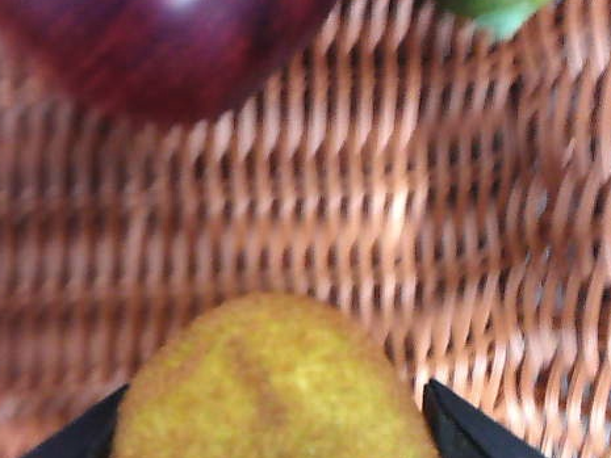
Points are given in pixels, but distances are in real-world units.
(1) Calculate the distance from pixel [317, 82] to pixel [37, 130].
Solution: roughly 0.062 metres
(2) Calculate the distance from pixel [492, 197] to pixel [5, 312].
Solution: roughly 0.116 metres
(3) Calculate the distance from pixel [448, 248] to pixel [538, 166].
Solution: roughly 0.027 metres
